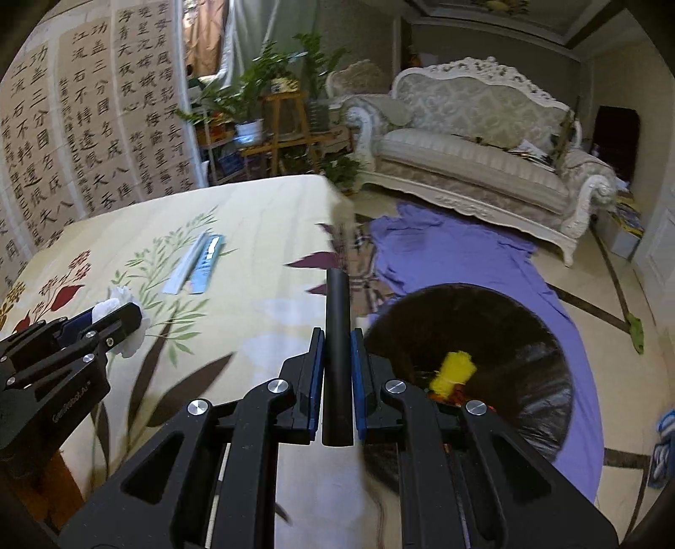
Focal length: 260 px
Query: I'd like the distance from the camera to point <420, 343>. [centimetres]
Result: Somewhere near 35.6 centimetres.
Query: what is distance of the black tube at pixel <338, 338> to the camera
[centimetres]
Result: Looks like 11.4 centimetres.
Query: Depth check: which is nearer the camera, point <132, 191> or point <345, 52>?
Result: point <132, 191>
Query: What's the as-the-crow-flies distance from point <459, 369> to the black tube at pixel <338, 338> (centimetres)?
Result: My estimate is 31.3 centimetres.
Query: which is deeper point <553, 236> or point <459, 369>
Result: It's point <553, 236>.
